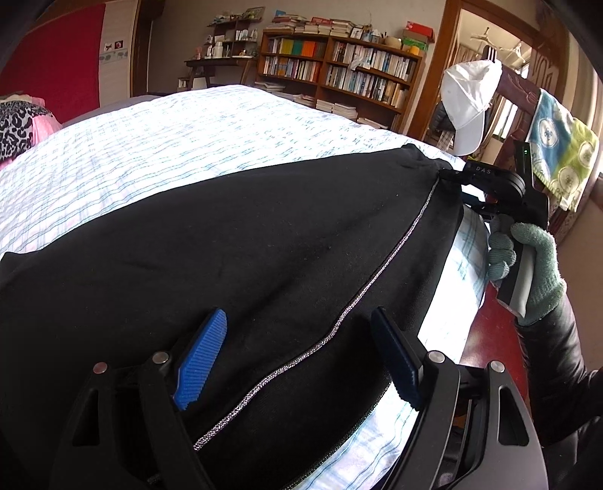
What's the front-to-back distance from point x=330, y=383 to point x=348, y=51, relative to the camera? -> 1.364 meters
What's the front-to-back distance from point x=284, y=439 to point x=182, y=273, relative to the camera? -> 0.049 meters
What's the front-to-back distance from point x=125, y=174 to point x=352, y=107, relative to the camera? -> 1.582 meters
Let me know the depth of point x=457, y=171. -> 0.260 meters
